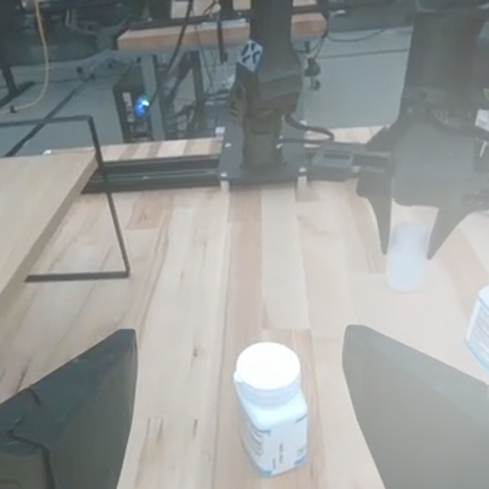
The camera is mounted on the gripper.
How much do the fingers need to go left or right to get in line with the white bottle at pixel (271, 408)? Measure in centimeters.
3.6 cm to the right
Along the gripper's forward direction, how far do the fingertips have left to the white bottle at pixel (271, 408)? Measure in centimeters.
approximately 14.5 cm
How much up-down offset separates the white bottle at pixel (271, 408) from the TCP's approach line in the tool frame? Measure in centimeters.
12.4 cm down
